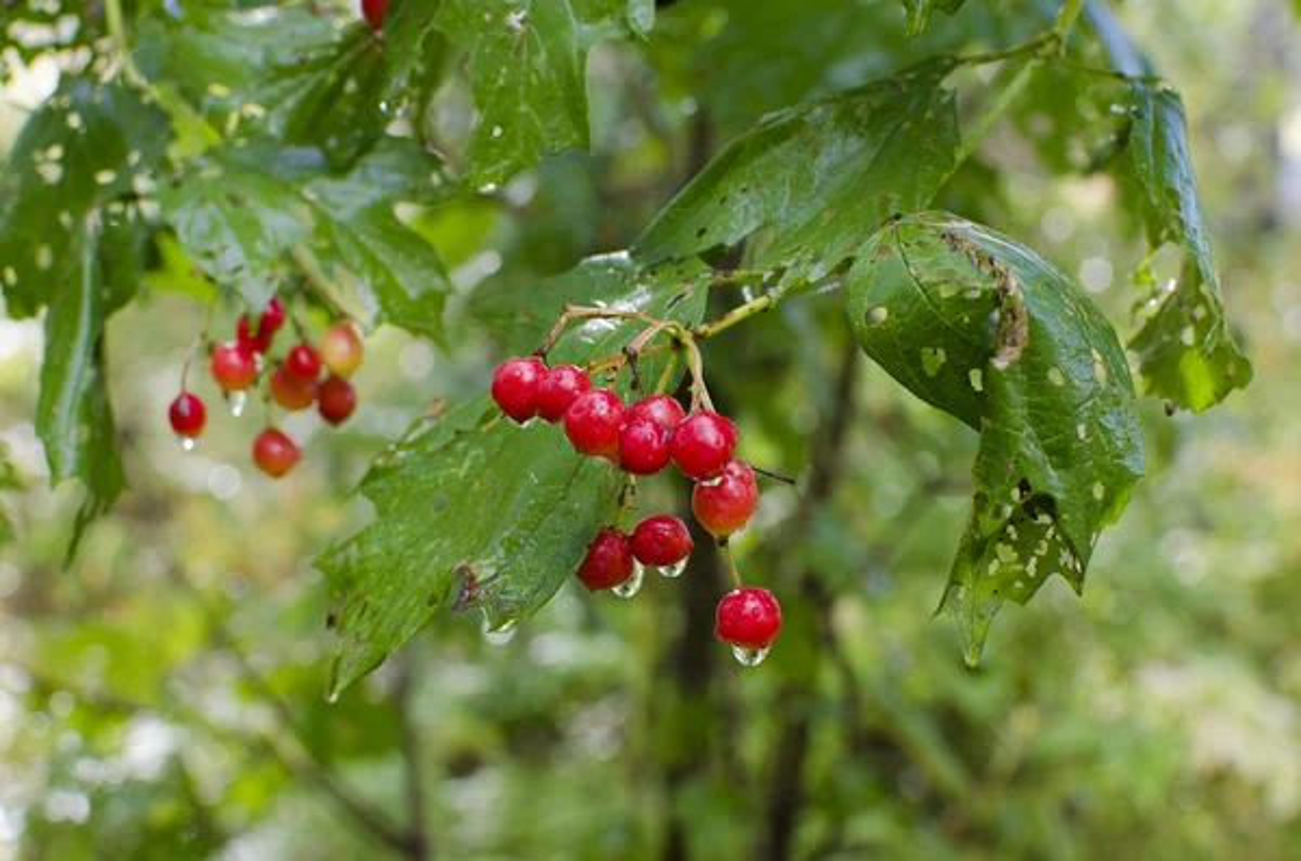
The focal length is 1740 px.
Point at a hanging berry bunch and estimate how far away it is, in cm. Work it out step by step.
Position in the image: (649, 454)
Endpoints: (558, 324), (766, 653)
Span in the image = √((766 - 558)² + (653 - 324)²) = 389 px
Real span ≈ 5.7 cm
Distance = focal length × real span / span in the image = 1740 × 5.7 / 389 = 25.5 cm
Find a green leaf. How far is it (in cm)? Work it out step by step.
Position in the image: (1007, 395)
Endpoints: (937, 213), (1076, 586)
Span in the image = √((1076 - 937)² + (586 - 213)²) = 398 px
Real span ≈ 5.7 cm
Distance = focal length × real span / span in the image = 1740 × 5.7 / 398 = 24.9 cm
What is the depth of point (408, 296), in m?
0.326
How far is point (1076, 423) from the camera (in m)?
0.246
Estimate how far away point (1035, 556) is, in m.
0.254
